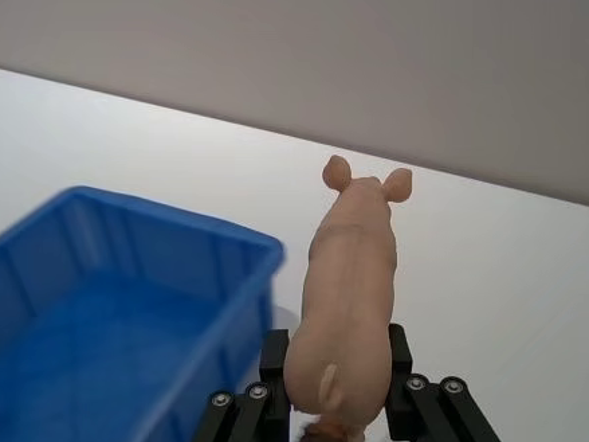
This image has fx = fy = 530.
Between the box at (93, 210) and pixel (16, 182), the lens is nearest to the box at (93, 210).
Looking at pixel (506, 238) and the pig at (346, 276), the camera sits closer to the pig at (346, 276).
Checking pixel (336, 296) against pixel (566, 320), the one with less depth is pixel (336, 296).
Taking depth into account, the box at (93, 210) and the pig at (346, 276) are 28 cm apart.
Comparing pixel (588, 2) with pixel (145, 58), the object at greater depth is pixel (145, 58).
